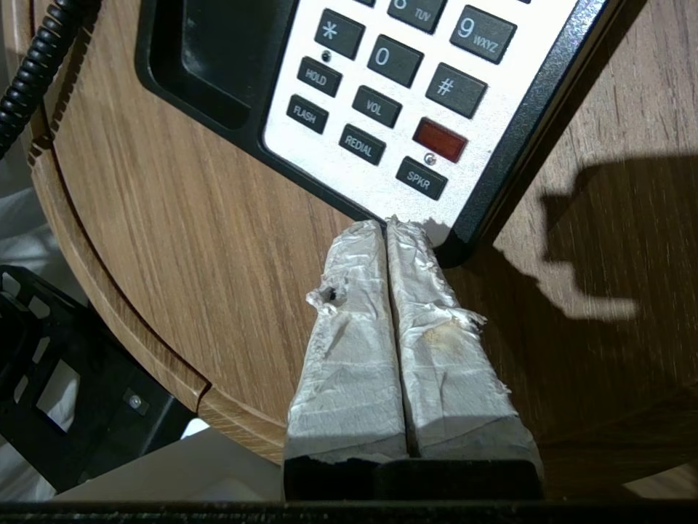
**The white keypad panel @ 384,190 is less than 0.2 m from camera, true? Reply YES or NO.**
YES

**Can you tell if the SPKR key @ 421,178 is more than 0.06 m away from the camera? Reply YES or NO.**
YES

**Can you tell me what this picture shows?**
A gripper with two fingers wrapped in worn, silvery-white tape reaches toward a black and silver desk phone on a round-edged, wood-grain table.

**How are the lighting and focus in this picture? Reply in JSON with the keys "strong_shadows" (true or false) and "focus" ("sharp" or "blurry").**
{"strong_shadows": true, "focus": "sharp"}

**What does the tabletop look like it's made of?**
It looks like wood or a wood-grain laminate.

